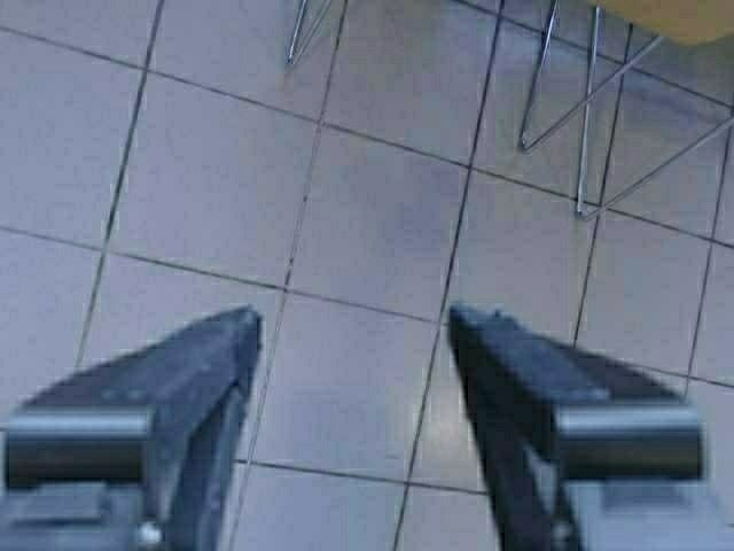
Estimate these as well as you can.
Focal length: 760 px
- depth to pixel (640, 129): 1.5 meters
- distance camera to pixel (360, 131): 1.3 meters
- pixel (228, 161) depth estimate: 1.2 meters
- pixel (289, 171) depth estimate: 1.2 meters
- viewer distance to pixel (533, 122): 1.4 meters
